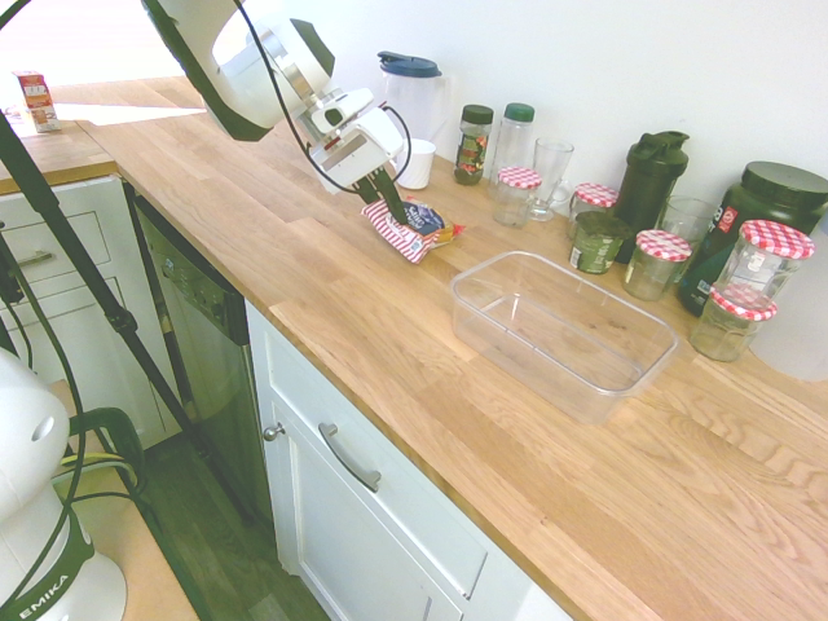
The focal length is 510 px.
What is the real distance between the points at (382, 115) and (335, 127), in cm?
7.0
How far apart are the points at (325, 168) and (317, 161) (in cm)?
1.7
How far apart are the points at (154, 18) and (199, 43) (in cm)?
4.4
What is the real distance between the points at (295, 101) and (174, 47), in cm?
18.2
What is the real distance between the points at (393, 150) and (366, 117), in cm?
5.9
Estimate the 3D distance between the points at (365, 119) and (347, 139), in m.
0.057
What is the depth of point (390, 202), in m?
0.806
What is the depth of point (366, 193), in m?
0.828
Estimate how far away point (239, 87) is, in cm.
63.4
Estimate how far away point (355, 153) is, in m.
0.769
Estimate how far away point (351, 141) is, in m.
0.761
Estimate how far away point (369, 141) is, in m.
0.732
